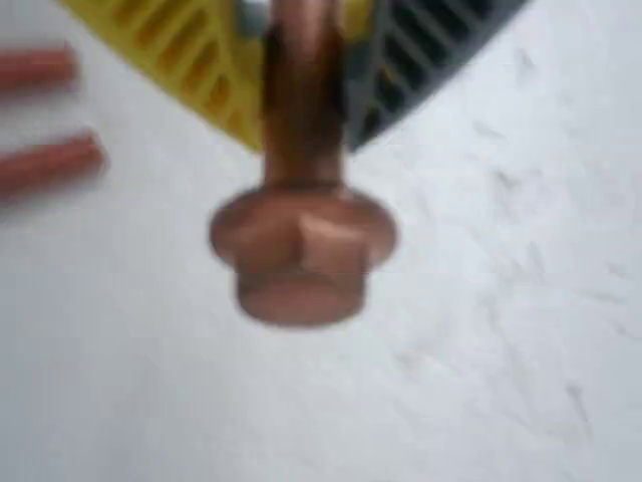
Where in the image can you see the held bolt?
(301, 250)

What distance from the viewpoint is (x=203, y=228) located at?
0.224 meters

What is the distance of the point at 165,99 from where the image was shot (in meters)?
0.212

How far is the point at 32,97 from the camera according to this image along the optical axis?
0.711 feet

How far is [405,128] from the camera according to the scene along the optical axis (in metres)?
0.208

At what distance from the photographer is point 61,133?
0.720 feet
